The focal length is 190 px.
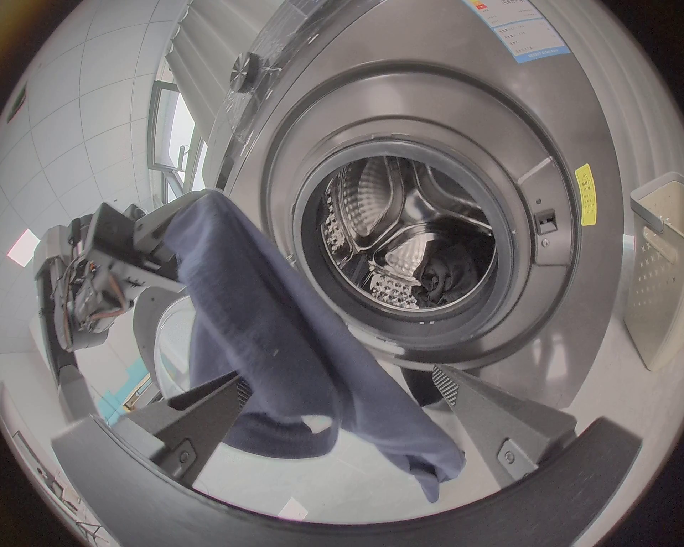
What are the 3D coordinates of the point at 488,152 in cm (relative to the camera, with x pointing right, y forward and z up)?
(12.8, 11.7, 10.5)

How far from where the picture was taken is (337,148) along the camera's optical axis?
0.595 ft

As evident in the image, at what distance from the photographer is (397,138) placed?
147 mm

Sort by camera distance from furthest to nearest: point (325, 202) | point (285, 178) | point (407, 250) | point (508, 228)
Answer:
point (407, 250)
point (325, 202)
point (285, 178)
point (508, 228)

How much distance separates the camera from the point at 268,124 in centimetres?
19.1

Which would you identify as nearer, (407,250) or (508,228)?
(508,228)

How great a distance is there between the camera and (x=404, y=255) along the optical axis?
55.2cm

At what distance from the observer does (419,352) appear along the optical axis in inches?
12.21

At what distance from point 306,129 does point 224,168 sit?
0.644 ft

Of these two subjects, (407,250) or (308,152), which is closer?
(308,152)

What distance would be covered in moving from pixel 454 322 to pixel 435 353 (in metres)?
0.07

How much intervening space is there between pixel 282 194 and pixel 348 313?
24.5 centimetres

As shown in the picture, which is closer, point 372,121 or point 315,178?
point 372,121

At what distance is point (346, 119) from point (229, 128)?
7.83 inches

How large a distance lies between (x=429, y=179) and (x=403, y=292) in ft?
1.07

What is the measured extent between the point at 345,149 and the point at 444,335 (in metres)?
0.29

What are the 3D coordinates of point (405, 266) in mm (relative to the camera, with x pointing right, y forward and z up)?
(200, 565, 20)

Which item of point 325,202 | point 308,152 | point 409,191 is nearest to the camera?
point 308,152

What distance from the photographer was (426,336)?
0.929 feet

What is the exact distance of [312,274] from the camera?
335mm

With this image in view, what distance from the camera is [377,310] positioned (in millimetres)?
380

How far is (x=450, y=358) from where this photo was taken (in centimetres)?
27.1

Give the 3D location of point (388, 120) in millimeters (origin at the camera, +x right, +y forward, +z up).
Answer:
(45, 144, 147)
